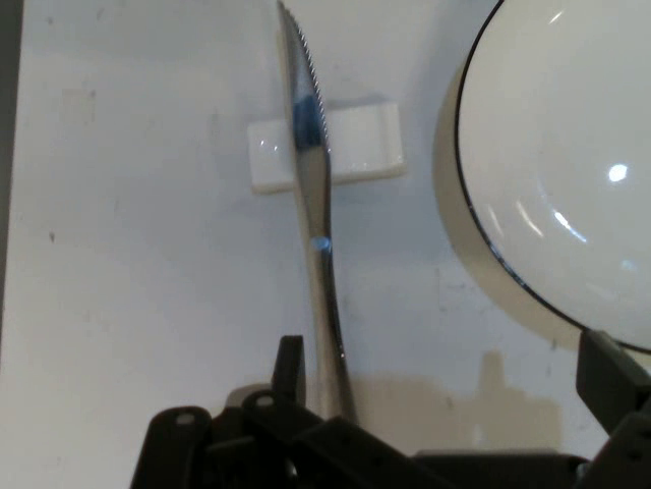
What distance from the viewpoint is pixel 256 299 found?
0.997 feet

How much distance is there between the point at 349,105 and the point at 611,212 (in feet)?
0.429

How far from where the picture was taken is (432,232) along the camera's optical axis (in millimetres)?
292

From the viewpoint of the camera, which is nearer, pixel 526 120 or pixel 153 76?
pixel 526 120

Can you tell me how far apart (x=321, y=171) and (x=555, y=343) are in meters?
0.132

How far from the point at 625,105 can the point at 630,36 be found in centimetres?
3.2

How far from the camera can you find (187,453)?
108 millimetres

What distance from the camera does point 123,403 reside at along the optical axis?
0.311 metres

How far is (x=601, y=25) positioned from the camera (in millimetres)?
281

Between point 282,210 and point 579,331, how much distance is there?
149 millimetres

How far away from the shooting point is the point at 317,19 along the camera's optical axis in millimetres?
310

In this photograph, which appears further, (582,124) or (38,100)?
(38,100)

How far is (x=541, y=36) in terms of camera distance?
27.8 centimetres

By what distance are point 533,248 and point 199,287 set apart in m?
0.160

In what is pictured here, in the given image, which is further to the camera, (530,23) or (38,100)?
(38,100)

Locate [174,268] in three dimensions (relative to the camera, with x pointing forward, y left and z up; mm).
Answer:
(312, 77, -13)

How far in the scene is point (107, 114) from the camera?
325 millimetres

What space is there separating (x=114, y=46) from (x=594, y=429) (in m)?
0.301

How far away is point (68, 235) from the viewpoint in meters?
0.323

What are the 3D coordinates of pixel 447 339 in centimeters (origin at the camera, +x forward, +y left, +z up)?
(28.7, -5.6, -4.5)

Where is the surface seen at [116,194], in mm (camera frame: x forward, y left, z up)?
(321, 109, 26)
